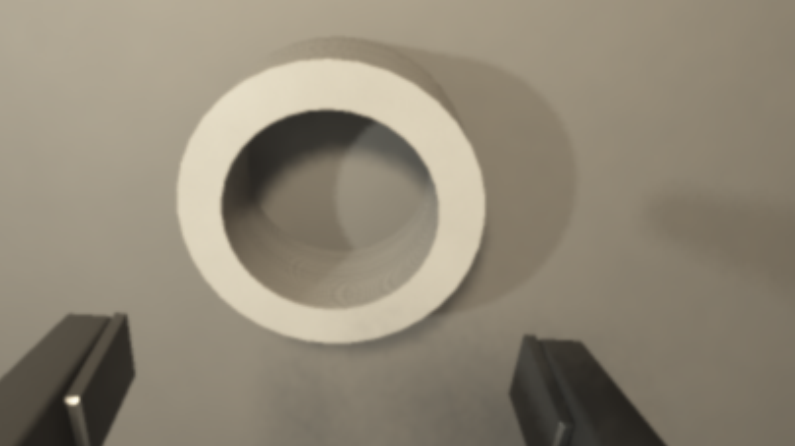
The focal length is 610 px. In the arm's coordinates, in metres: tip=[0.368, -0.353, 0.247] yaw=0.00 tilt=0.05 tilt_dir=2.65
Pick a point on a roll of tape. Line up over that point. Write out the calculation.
Roll of tape: pixel (309, 274)
Spot straight below the gripper: (357, 111)
Offset right in the image ≈ -0.015 m
Offset up in the image ≈ -0.062 m
Image right, in the arm's axes = (cos(yaw), sin(yaw)) = (cos(0.00), sin(0.00)) = (1.000, 0.000)
Image up, in the arm's axes = (-sin(yaw), cos(yaw)) = (0.000, 1.000)
Move = offset right × image right + offset up × image up = -0.015 × (1.000, 0.000) + (-0.062) × (0.000, 1.000) = (-0.015, -0.062) m
Target = tip + move = (0.368, -0.353) + (-0.015, -0.062) = (0.353, -0.415) m
Distance to move = √((-0.015)² + (-0.062)²) = 0.064 m
Lined up before the move (within 0.02 m)? 0.064 ≥ 0.02, so no
